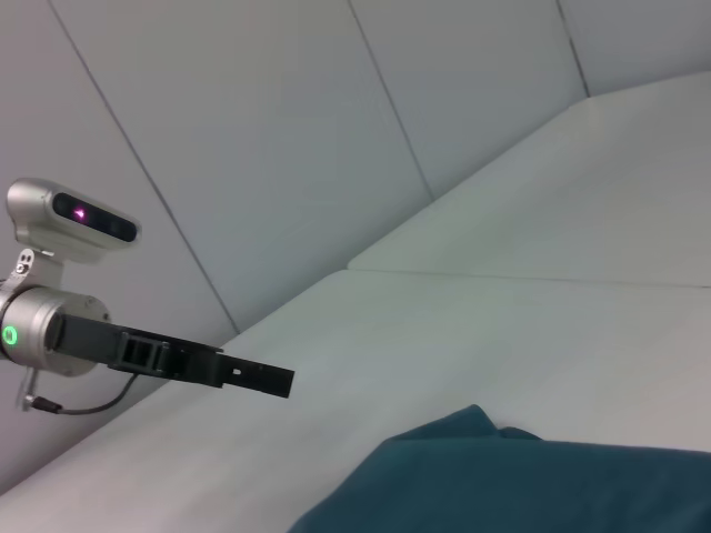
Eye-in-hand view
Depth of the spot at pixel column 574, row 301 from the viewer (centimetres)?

58.9 centimetres

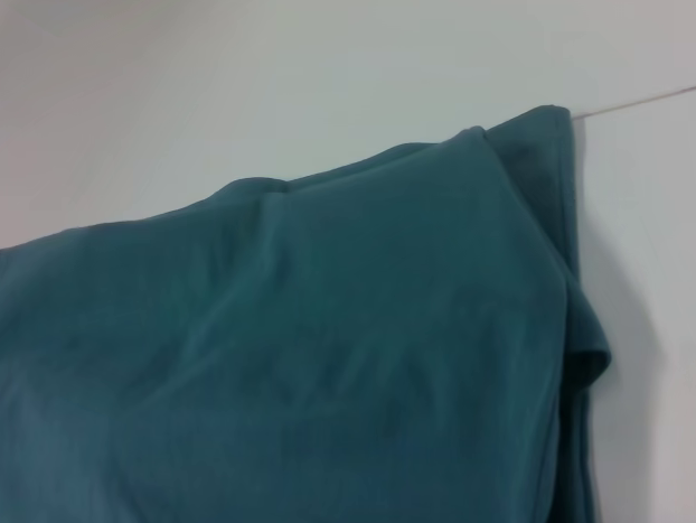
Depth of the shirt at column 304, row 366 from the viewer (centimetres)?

29.4 centimetres

